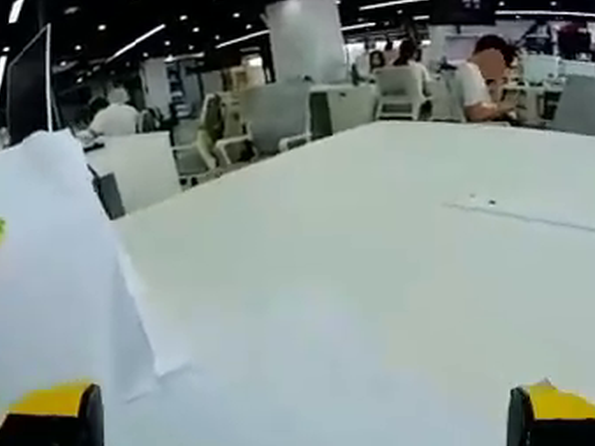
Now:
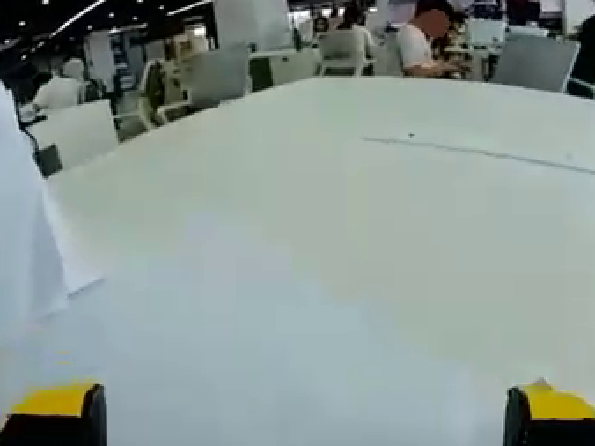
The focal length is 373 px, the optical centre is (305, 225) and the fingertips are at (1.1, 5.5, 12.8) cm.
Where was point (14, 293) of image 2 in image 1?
[92, 360]
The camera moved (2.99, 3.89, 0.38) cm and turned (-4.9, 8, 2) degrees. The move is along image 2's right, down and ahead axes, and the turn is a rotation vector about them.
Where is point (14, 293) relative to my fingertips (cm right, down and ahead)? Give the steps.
Match in image 1: (92, 360)
Lens distortion: too large to triangulate
Depth ≈ 21.5 cm
Right of the camera ≈ -22.0 cm
Down from the camera ≈ 5.1 cm
From the fingertips = (right, down, depth) − fingertips = (-22.0, 5.1, 21.5) − (1.1, 5.5, 12.8) = (-23.1, -0.4, 8.7) cm
Between the fingers? no
